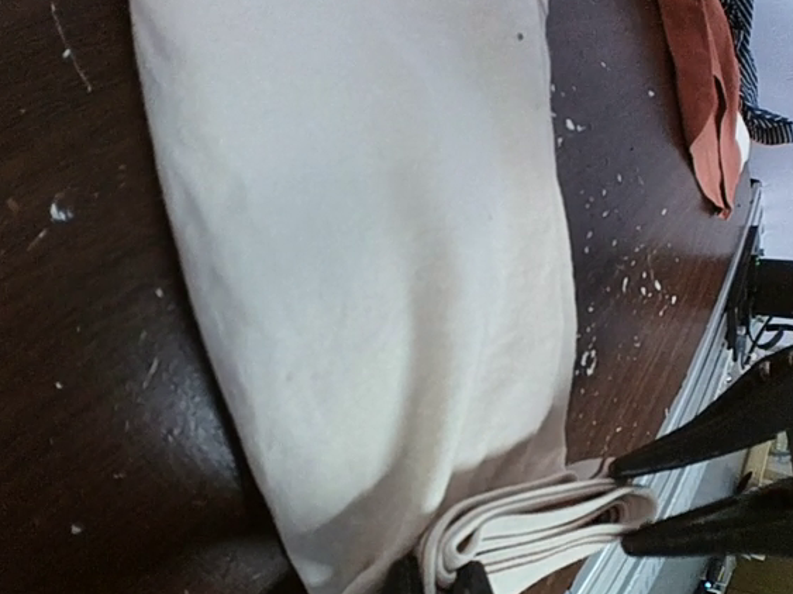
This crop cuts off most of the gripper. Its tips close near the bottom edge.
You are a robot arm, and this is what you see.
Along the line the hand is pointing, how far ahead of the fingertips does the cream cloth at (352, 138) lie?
0.03 metres

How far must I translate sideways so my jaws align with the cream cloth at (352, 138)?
left by 0.02 metres

